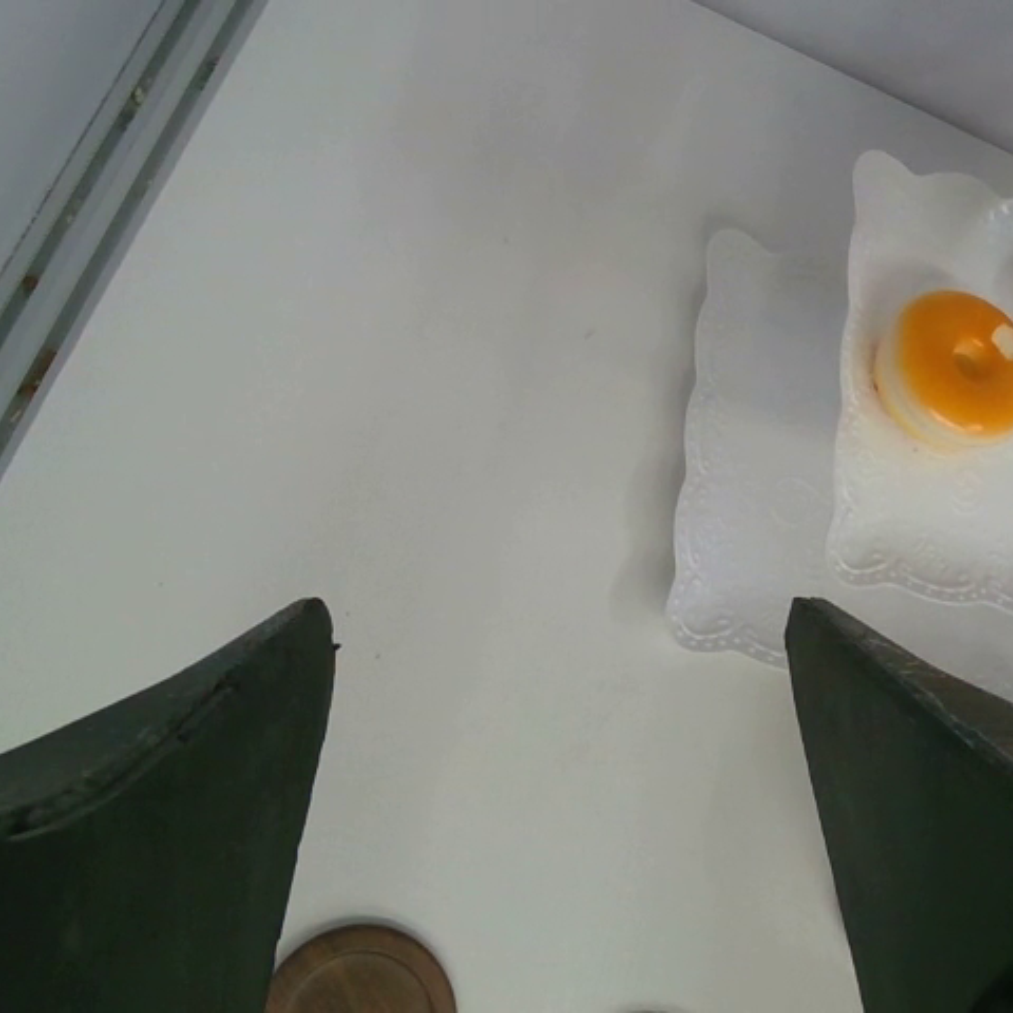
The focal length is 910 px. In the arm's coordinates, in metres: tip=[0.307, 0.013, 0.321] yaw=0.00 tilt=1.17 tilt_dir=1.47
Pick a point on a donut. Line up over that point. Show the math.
Donut: at (954, 353)
Where the gripper would land: (424, 719)
Error right in the image ≈ 0.197 m
Error up in the image ≈ 0.138 m
Image right, in the arm's axes = (cos(yaw), sin(yaw)) = (cos(0.00), sin(0.00)) = (1.000, 0.000)
Image up, in the arm's axes = (-sin(yaw), cos(yaw)) = (0.000, 1.000)
Move = error right × image right + error up × image up = 0.197 × (1.000, 0.000) + 0.138 × (0.000, 1.000) = (0.197, 0.138) m
Target = tip + move = (0.307, 0.013) + (0.197, 0.138) = (0.504, 0.151) m
Distance to move = √(0.197² + 0.138²) = 0.241 m
Already lined up (within 0.02 m)? 0.241 ≥ 0.02, so no
